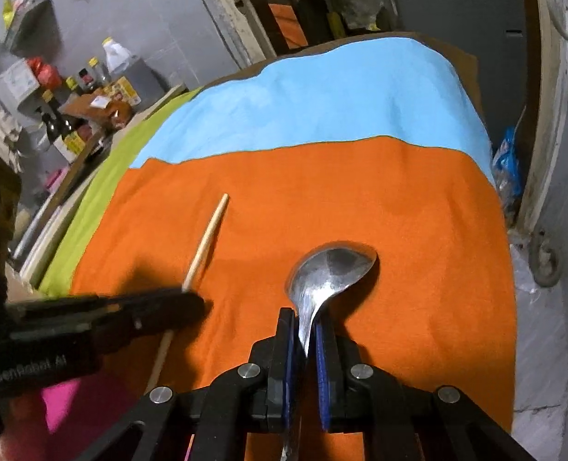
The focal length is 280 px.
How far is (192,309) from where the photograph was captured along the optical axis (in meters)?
0.14

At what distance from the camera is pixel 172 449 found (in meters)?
0.05

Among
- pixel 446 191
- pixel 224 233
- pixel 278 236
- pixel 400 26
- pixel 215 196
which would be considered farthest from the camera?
pixel 400 26

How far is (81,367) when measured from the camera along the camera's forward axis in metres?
0.08

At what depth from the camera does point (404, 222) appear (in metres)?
0.12

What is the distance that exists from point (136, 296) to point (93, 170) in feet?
1.71

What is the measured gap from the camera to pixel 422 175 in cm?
13.2

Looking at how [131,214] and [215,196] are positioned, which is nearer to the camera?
[215,196]

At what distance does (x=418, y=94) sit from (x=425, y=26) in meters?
0.79

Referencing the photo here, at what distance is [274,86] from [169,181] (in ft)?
0.47

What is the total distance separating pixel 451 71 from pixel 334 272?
244mm

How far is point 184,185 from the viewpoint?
0.772 ft

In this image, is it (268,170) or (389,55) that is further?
(389,55)

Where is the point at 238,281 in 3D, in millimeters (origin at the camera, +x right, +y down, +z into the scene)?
(-23, 26, 145)

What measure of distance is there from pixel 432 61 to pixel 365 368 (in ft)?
0.88

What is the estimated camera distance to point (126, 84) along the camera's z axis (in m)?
0.59

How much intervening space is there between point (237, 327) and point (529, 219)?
1.03 m

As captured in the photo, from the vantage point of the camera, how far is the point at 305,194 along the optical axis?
161 mm

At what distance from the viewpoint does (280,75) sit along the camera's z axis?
0.28m

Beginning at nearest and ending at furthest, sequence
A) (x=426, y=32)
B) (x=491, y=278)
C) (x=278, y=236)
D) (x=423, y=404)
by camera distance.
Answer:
(x=423, y=404) < (x=491, y=278) < (x=278, y=236) < (x=426, y=32)

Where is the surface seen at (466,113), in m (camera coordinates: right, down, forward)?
(0.133, -0.089, 0.165)

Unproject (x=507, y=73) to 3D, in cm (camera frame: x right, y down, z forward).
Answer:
(76.1, -56.4, 63.9)

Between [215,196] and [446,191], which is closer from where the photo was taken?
[446,191]
